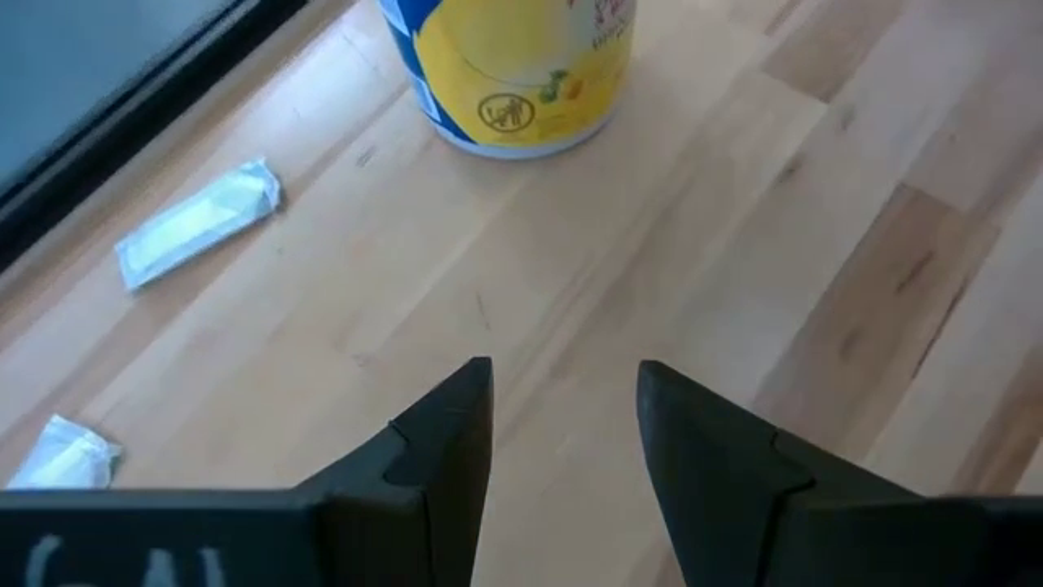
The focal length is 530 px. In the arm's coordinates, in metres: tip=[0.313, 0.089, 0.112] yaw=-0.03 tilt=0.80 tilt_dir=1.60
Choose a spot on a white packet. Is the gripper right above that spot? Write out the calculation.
White packet: at (67, 463)
Going straight down, the gripper lands at: (569, 467)
Offset right in the image ~ -0.214 m
Offset up in the image ~ 0.005 m
Image right, in the arm's axes = (cos(yaw), sin(yaw)) = (cos(-0.03), sin(-0.03)) = (1.000, -0.030)
Image up, in the arm's axes = (-sin(yaw), cos(yaw)) = (0.030, 1.000)
Move = offset right * image right + offset up * image up = -0.214 * (1.000, -0.030) + 0.005 * (0.030, 1.000) = (-0.214, 0.011) m
Target = tip + move = (0.313, 0.089) + (-0.214, 0.011) = (0.099, 0.100) m
Distance to move = sqrt((-0.214)**2 + 0.011**2) = 0.214 m
Lined up (within 0.02 m)? 0.214 >= 0.02, so no
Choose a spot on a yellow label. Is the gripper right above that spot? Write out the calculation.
Yellow label: at (523, 57)
Going straight down, the gripper lands at: (569, 467)
Offset right in the image ~ -0.011 m
Offset up in the image ~ 0.133 m
Image right, in the arm's axes = (cos(yaw), sin(yaw)) = (cos(-0.03), sin(-0.03)) = (1.000, -0.030)
Image up, in the arm's axes = (-sin(yaw), cos(yaw)) = (0.030, 1.000)
Move = offset right * image right + offset up * image up = -0.011 * (1.000, -0.030) + 0.133 * (0.030, 1.000) = (-0.007, 0.133) m
Target = tip + move = (0.313, 0.089) + (-0.007, 0.133) = (0.306, 0.222) m
Distance to move = sqrt((-0.007)**2 + 0.133**2) = 0.133 m
Lined up (within 0.02 m)? 0.133 >= 0.02, so no
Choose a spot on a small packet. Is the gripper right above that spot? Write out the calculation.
Small packet: at (237, 201)
Going straight down, the gripper lands at: (569, 467)
Offset right in the image ~ -0.159 m
Offset up in the image ~ 0.127 m
Image right, in the arm's axes = (cos(yaw), sin(yaw)) = (cos(-0.03), sin(-0.03)) = (1.000, -0.030)
Image up, in the arm's axes = (-sin(yaw), cos(yaw)) = (0.030, 1.000)
Move = offset right * image right + offset up * image up = -0.159 * (1.000, -0.030) + 0.127 * (0.030, 1.000) = (-0.155, 0.132) m
Target = tip + move = (0.313, 0.089) + (-0.155, 0.132) = (0.158, 0.221) m
Distance to move = sqrt((-0.155)**2 + 0.132**2) = 0.204 m
Lined up (within 0.02 m)? 0.204 >= 0.02, so no
